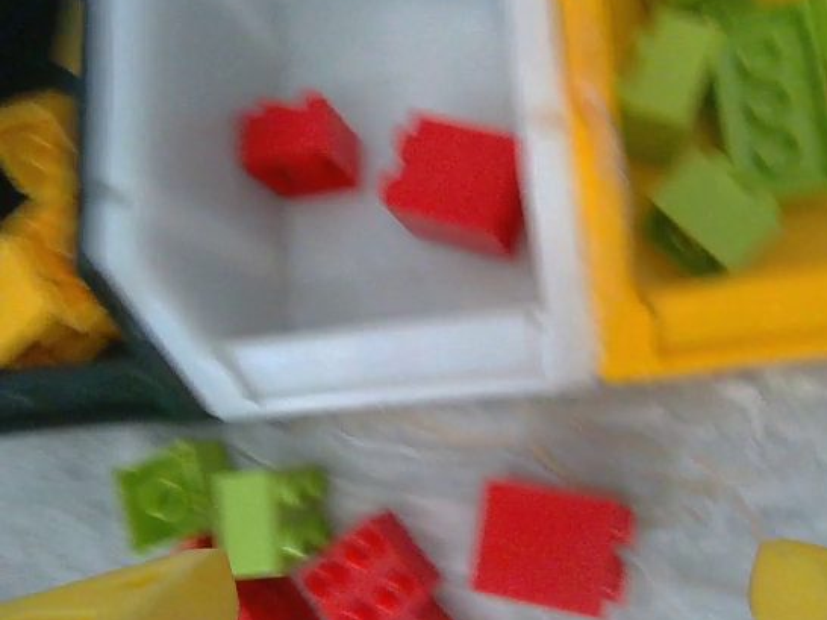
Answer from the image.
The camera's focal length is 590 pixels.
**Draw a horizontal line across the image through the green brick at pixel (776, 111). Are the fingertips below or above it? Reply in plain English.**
In the image, the fingertips are below the green brick at pixel (776, 111).

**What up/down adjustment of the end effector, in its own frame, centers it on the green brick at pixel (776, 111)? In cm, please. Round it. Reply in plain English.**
The green brick at pixel (776, 111) is 6 centimeters up.

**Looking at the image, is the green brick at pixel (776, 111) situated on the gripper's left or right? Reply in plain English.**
The green brick at pixel (776, 111)? right.

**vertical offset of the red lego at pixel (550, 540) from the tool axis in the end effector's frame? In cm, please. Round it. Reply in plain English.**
For the arm to point straight at the red lego at pixel (550, 540), its up/down shift in the tool frame is 5 centimeters down.

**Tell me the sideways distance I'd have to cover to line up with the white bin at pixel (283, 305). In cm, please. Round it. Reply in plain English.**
Something like 8 centimeters to the left.

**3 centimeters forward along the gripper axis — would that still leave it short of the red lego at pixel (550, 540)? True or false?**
True

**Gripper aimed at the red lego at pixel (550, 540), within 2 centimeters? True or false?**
False

